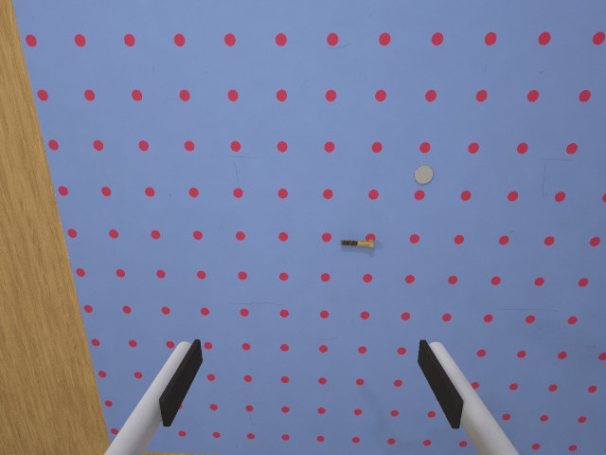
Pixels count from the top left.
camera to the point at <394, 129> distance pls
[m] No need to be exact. 0.29 meters
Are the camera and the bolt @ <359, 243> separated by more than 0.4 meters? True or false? False
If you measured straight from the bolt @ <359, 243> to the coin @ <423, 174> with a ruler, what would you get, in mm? 99 millimeters
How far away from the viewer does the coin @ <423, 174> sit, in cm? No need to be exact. 30 centimeters
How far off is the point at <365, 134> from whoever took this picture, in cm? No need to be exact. 29 centimeters
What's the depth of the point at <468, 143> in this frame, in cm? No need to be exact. 29 centimeters
